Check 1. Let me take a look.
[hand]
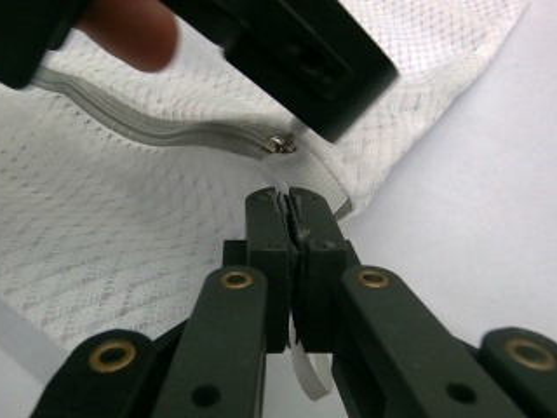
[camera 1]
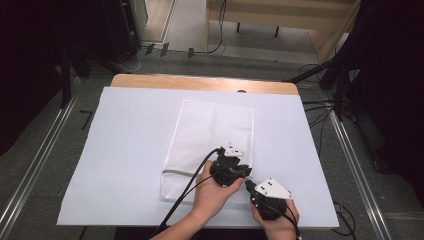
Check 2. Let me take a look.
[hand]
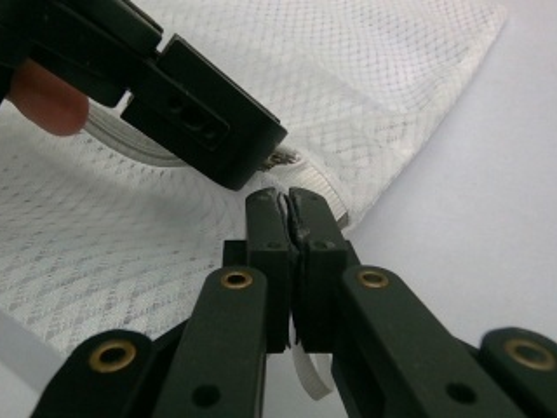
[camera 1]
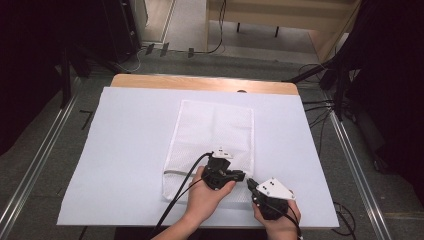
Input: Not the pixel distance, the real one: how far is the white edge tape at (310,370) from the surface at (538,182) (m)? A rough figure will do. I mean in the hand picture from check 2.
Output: The 3D distance between the white edge tape at (310,370) and the surface at (538,182) comes to 0.16 m.
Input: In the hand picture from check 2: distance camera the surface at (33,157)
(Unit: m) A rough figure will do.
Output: From where the picture was taken, the surface at (33,157) is about 0.16 m away.
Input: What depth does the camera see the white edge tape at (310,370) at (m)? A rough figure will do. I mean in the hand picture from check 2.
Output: The distance between the lens and the white edge tape at (310,370) is 0.09 m.
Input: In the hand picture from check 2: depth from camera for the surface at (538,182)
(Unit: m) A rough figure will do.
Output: Seen from the camera, the surface at (538,182) lies at a depth of 0.19 m.
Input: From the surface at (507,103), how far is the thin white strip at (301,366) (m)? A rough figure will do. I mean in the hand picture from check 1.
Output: The 3D distance between the surface at (507,103) and the thin white strip at (301,366) comes to 0.19 m.
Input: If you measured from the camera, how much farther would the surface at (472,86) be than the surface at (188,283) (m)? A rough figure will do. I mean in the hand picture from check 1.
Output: Subtracting the depth of the surface at (188,283) from that of the surface at (472,86) gives 0.10 m.
